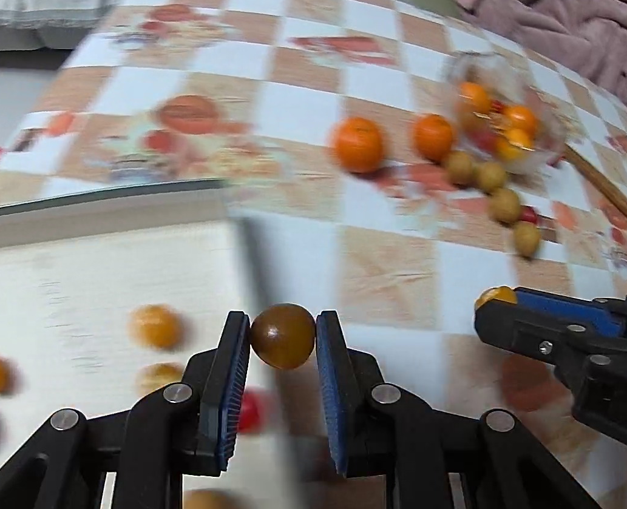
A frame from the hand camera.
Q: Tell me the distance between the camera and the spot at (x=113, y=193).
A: 173 millimeters
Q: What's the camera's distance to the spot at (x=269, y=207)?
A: 227 millimeters
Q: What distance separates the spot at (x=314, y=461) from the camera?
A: 165 millimeters
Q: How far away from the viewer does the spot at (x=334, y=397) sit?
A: 83 millimeters
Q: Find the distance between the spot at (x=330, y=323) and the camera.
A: 112 millimeters
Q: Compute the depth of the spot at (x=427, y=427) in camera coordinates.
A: 70 millimeters
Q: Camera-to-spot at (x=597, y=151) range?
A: 352 millimeters
